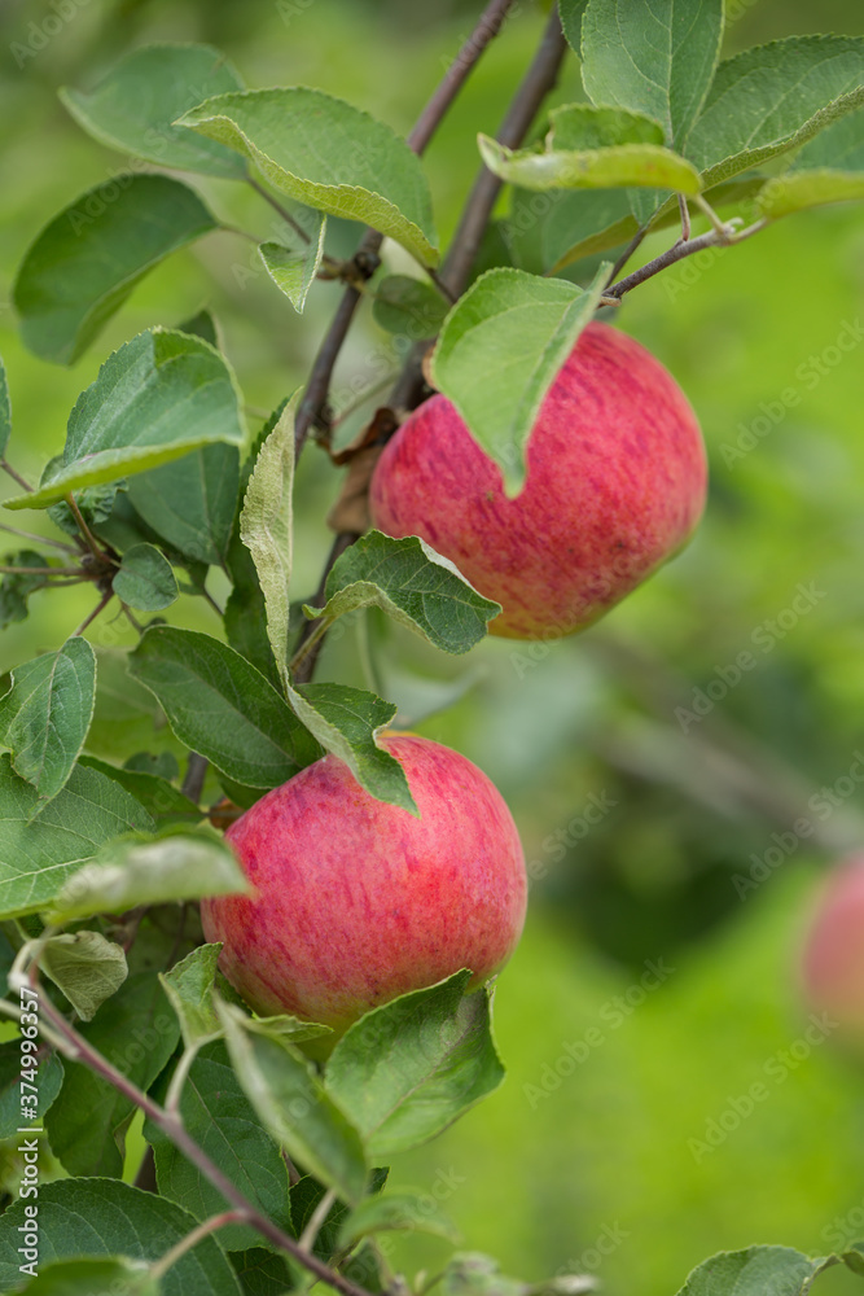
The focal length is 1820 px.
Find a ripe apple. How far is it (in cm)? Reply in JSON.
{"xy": [566, 494], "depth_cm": 42.9}
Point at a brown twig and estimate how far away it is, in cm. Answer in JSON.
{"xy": [680, 255], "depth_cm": 38.0}
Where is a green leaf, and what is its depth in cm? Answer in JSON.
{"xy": [273, 529], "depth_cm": 40.8}
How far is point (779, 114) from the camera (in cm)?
40.3
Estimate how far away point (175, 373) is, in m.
0.362
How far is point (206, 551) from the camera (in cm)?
44.8
